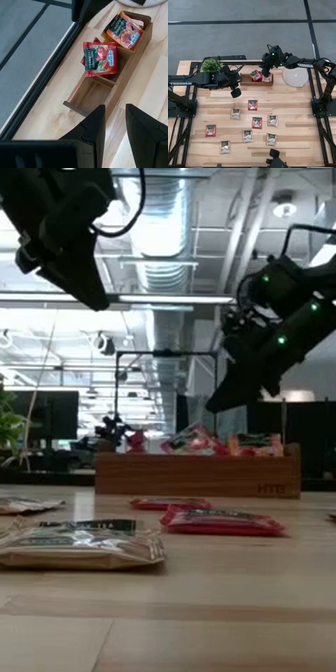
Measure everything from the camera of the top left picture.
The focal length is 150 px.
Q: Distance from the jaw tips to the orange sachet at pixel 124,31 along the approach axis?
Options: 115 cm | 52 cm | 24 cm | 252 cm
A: 24 cm
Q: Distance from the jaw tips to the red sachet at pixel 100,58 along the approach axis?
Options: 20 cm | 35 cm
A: 20 cm
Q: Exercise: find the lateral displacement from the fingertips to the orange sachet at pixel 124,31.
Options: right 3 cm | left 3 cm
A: right 3 cm
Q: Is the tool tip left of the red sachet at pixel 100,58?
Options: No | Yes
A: No
